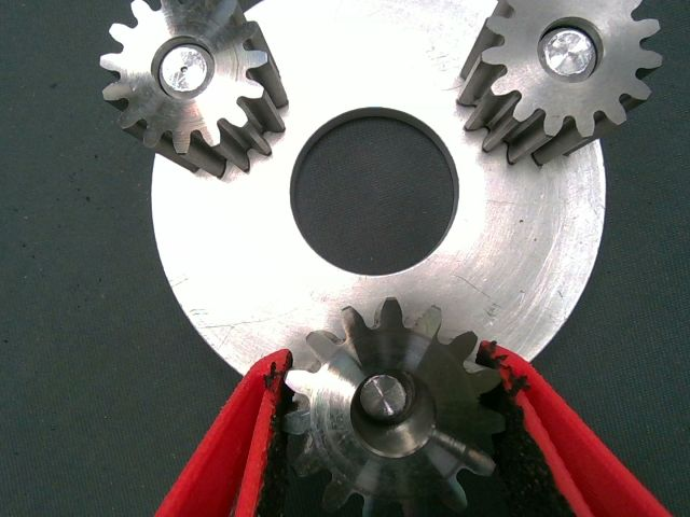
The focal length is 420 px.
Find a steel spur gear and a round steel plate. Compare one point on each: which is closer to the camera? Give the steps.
Steel spur gear: at (197, 91), depth ≈ 10.2 cm
Round steel plate: at (507, 275), depth ≈ 12.6 cm
Compare the depths: 10.2 < 12.6
Answer: steel spur gear
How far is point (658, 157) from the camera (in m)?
0.132
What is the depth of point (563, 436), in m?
0.069
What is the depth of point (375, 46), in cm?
12.8
